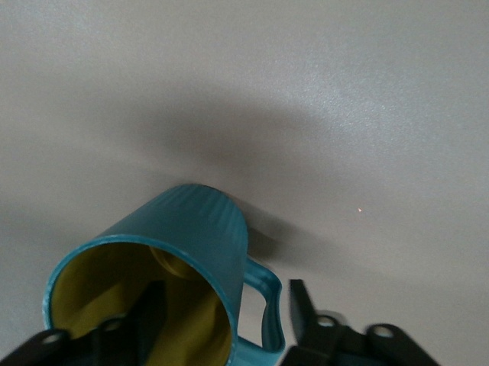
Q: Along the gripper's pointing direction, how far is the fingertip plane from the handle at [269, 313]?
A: 12 millimeters.
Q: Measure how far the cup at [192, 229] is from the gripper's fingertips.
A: 51 millimeters.
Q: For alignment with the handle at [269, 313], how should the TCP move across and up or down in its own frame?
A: Right by 25 millimeters and down by 20 millimeters.
